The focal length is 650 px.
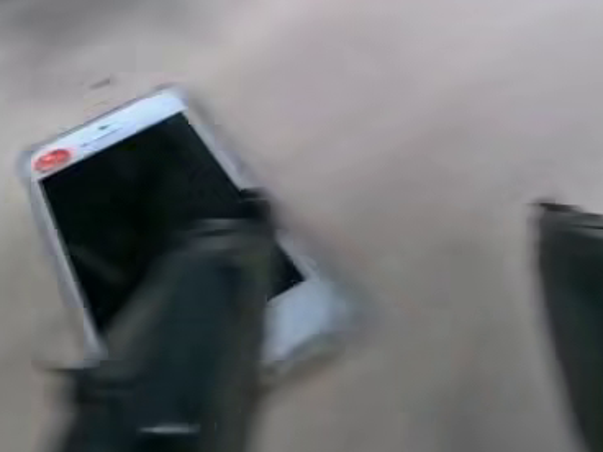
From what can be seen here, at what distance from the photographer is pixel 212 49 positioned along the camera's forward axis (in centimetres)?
24.6

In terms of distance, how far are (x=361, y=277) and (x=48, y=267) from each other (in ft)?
0.30

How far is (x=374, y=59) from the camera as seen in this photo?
0.22m

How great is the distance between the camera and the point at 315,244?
169 millimetres

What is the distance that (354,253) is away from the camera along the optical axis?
0.16 meters

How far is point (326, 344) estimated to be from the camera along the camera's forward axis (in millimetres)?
142

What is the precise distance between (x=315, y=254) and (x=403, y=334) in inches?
1.49

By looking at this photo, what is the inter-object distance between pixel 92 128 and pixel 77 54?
6.3cm

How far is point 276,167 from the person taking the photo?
19.5cm

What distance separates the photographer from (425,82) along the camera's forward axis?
206 millimetres

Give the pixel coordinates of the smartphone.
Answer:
(143, 202)

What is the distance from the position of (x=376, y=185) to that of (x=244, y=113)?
60 millimetres

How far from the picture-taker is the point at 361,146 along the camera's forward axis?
19.3 cm

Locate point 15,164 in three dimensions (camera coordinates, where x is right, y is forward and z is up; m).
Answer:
(-0.097, 0.225, 0.021)

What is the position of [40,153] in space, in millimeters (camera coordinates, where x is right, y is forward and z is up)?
(-86, 216, 24)
